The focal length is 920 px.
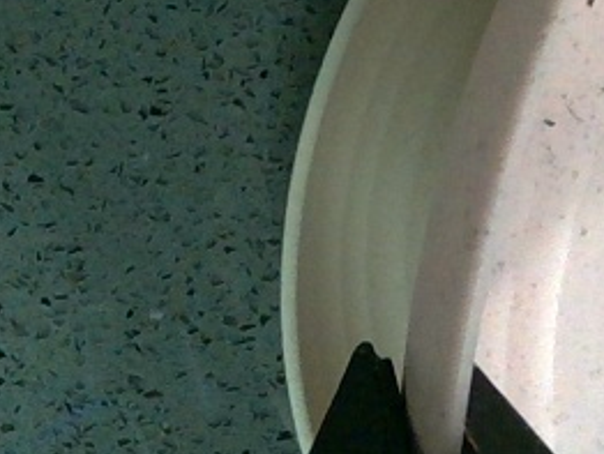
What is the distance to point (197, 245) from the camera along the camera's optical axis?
0.18 metres

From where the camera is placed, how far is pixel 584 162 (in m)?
0.12

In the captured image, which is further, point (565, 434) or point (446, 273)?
point (565, 434)

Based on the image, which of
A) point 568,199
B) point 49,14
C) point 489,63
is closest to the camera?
point 489,63

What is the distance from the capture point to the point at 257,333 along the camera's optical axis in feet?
0.60

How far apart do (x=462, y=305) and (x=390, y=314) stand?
0.291 ft

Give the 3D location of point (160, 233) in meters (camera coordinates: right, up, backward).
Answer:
(-0.027, -0.001, -0.174)

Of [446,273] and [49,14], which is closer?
[446,273]

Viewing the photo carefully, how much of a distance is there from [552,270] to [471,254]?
4.2cm

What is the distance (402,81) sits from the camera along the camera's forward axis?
0.16m

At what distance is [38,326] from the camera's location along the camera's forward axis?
0.568 ft

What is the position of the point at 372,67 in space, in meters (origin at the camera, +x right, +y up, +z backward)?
(0.012, 0.027, -0.154)

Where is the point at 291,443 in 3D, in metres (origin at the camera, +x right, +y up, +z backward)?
(-0.002, -0.044, -0.188)

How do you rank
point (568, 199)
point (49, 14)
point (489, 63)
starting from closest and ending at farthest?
point (489, 63), point (568, 199), point (49, 14)

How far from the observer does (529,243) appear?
0.11 m

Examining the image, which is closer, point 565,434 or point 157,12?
point 565,434

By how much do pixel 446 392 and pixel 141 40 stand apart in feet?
0.35

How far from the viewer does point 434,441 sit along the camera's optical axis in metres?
0.08

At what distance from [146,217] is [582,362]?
8.6cm

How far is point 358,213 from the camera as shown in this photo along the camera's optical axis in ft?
0.52

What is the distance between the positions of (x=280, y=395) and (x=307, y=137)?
5.9 cm

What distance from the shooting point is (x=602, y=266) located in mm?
121

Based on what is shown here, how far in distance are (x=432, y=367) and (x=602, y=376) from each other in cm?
5.2
